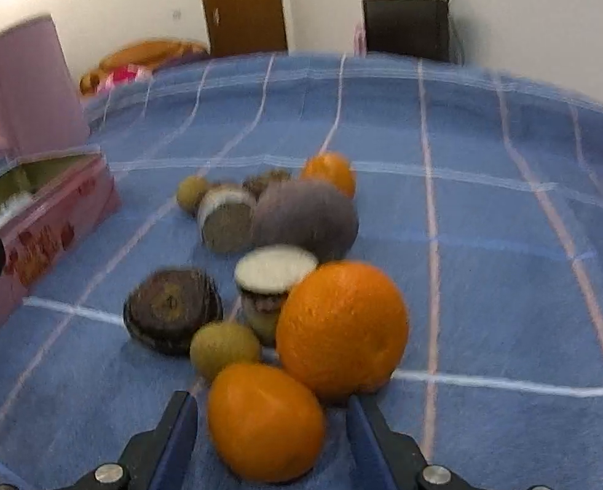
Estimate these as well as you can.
far object the spot at [385, 232] vs the spot at [93, 50]:
The spot at [93, 50]
camera-to-spot at [348, 486] distance:
10.0 centimeters
spatial distance the spot at [348, 486] to the spot at [88, 399]:
10.9 centimeters
the spot at [88, 399] compared to the spot at [154, 77], nearer:
The spot at [88, 399]
depth order the spot at [473, 90] vs the spot at [184, 42] - farther:
The spot at [184, 42]
